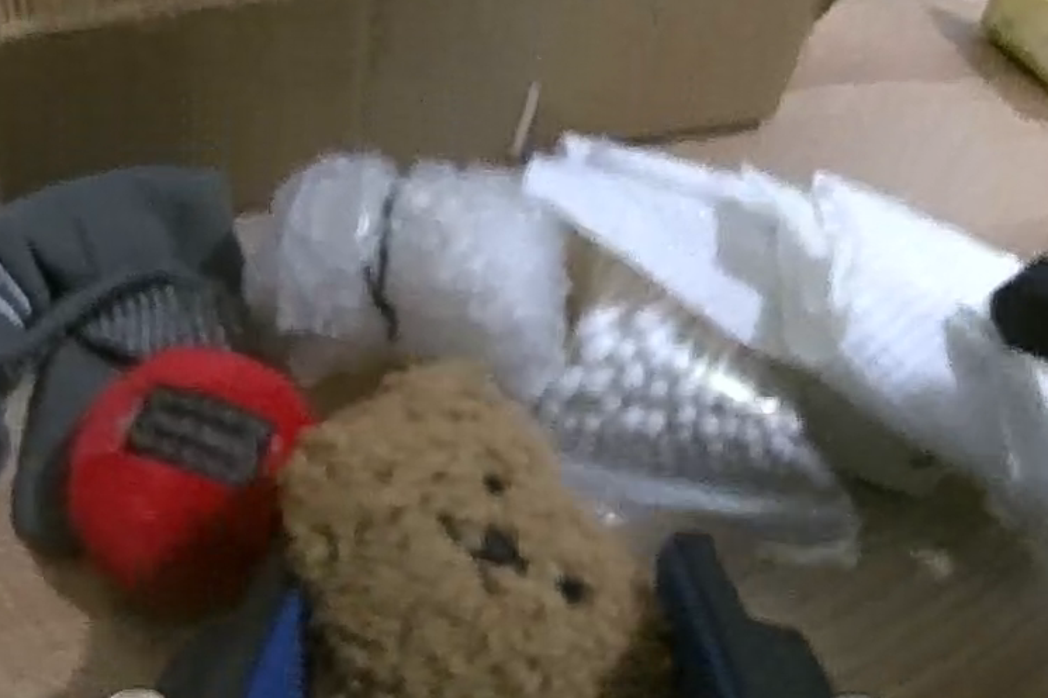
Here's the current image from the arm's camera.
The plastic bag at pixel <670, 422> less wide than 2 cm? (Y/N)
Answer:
N
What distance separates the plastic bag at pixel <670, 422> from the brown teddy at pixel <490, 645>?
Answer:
The distance is about 7.8 cm.
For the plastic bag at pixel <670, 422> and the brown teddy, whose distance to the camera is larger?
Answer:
The plastic bag is further.
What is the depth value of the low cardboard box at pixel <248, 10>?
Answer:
Its depth is about 17.2 cm.
